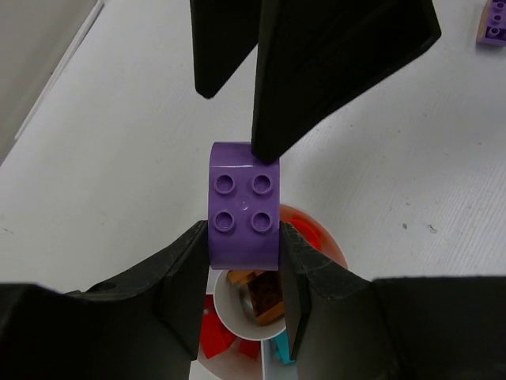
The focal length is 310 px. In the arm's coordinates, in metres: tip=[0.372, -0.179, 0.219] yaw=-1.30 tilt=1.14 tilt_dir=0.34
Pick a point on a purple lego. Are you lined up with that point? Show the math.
Purple lego: at (243, 212)
Spot straight below the gripper: (243, 228)
Gap right in the image ≈ 0.002 m
Gap up in the image ≈ 0.005 m
Image right, in the arm's axes = (cos(yaw), sin(yaw)) = (cos(-1.30), sin(-1.30)) = (0.267, -0.964)
Image up, in the arm's axes = (-sin(yaw), cos(yaw)) = (0.964, 0.267)
Move = gap right × image right + gap up × image up = 0.002 × (0.267, -0.964) + 0.005 × (0.964, 0.267) = (0.005, -0.001) m
New position = tip + move = (0.372, -0.179) + (0.005, -0.001) = (0.377, -0.180) m
Length of the move = √(0.005² + (-0.001)²) = 0.005 m
Lined up (within 0.02 m)? 0.005 < 0.02, so yes
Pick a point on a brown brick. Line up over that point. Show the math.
Brown brick: at (266, 297)
Spot straight below the gripper: (243, 228)
Gap right in the image ≈ -0.005 m (measured in the arm's xy plane; from this camera angle, the point appears right of the landing spot)
Gap up in the image ≈ -0.041 m
Image right, in the arm's axes = (cos(yaw), sin(yaw)) = (cos(-1.30), sin(-1.30)) = (0.267, -0.964)
Image up, in the arm's axes = (-sin(yaw), cos(yaw)) = (0.964, 0.267)
Move = gap right × image right + gap up × image up = -0.005 × (0.267, -0.964) + (-0.041) × (0.964, 0.267) = (-0.041, -0.006) m
New position = tip + move = (0.372, -0.179) + (-0.041, -0.006) = (0.331, -0.185) m
Length of the move = √((-0.041)² + (-0.006)²) = 0.041 m
Already lined up (within 0.02 m)? 0.041 ≥ 0.02, so no
